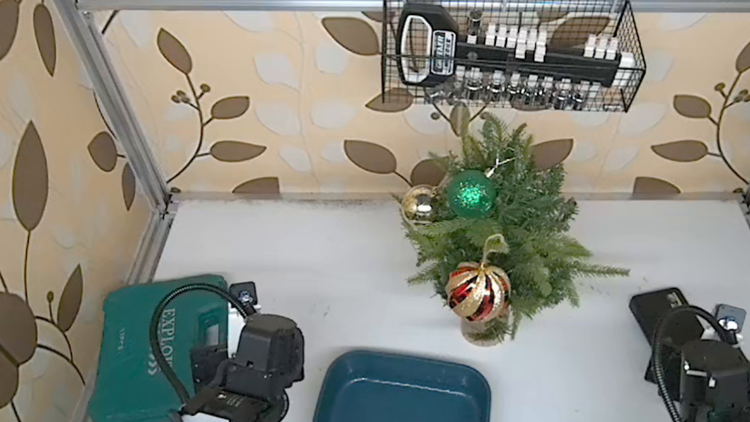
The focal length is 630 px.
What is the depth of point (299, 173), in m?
1.234
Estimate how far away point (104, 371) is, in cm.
100.0
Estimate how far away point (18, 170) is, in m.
0.849
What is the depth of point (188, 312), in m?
1.004
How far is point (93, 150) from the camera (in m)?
1.069
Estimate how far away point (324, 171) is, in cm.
123.0
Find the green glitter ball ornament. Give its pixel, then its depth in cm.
(472, 194), 71.8 cm
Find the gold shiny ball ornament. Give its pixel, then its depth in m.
(420, 205), 0.799 m
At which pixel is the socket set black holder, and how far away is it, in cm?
(430, 50), 86.8 cm
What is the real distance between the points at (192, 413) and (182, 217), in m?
0.691
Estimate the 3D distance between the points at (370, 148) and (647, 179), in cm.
55.5
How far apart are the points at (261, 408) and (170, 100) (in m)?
0.694
